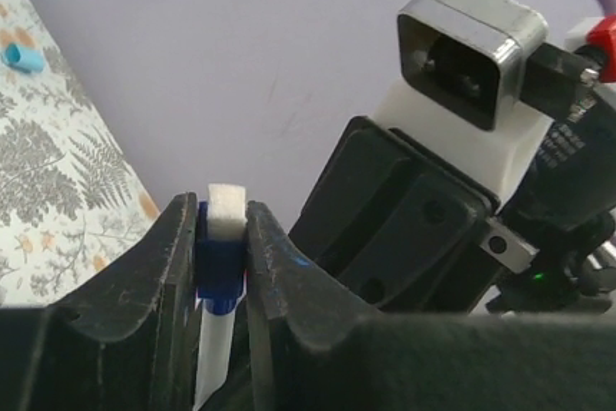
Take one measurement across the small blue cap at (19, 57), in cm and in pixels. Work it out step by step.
True span ≈ 4.1 cm
Endpoints: (4, 52), (43, 65)
Span in the image = √((43 - 4)² + (65 - 52)²) = 41 px
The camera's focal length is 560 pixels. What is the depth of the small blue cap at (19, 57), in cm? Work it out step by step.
Distance = focal length · true span / span in the image = 560 · 4.1 / 41 = 56.0 cm
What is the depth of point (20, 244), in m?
0.419
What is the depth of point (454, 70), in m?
0.189
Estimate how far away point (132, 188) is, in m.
0.660
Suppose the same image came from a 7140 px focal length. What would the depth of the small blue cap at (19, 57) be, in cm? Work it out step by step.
Distance = focal length · true span / span in the image = 7140 · 4.1 / 41 = 714.0 cm
